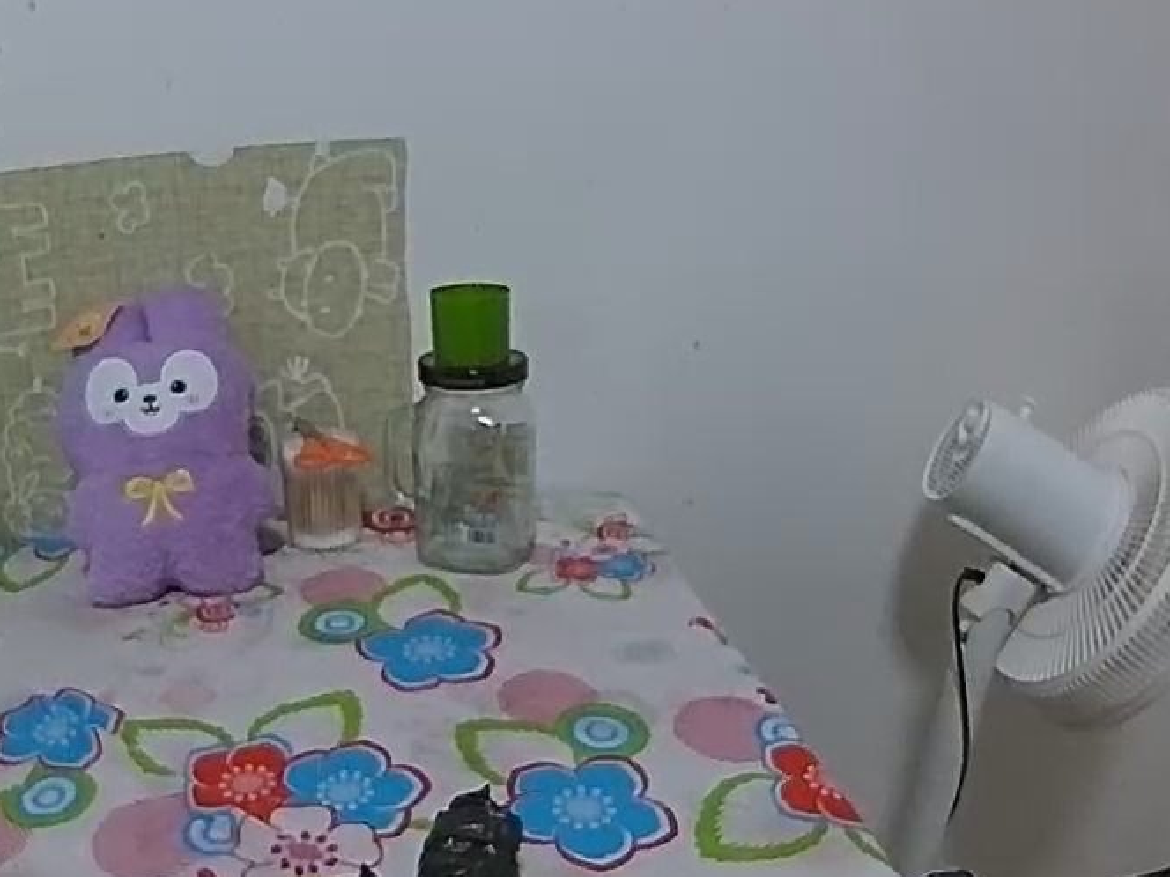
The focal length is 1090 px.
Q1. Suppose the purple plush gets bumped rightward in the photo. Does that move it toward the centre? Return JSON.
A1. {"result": "yes"}

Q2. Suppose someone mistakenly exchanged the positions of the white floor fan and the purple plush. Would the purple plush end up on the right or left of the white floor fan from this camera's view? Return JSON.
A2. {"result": "right"}

